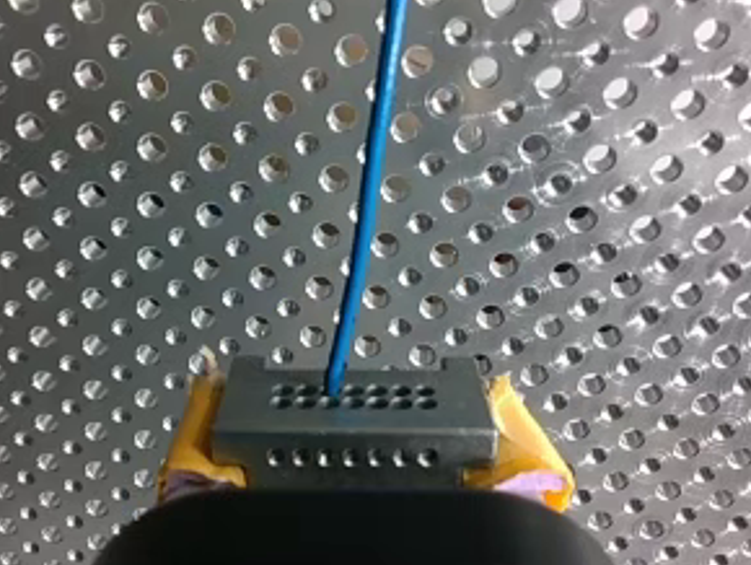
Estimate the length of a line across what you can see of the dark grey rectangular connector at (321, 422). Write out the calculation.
True size ~ 4.1 cm
Edge pixels: (216, 422), (493, 422)
Apparent size = 493 - 216 = 277 px
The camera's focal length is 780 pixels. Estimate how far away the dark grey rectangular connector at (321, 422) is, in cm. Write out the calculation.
Distance = focal length * true size / apparent size = 780 * 4.1 / 277 = 11.5 cm
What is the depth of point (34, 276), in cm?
28.0
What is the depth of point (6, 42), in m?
0.243
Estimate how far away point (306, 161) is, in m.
0.250
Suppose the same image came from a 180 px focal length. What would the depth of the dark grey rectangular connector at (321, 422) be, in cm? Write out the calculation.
Distance = focal length * true size / apparent size = 180 * 4.1 / 277 = 2.7 cm
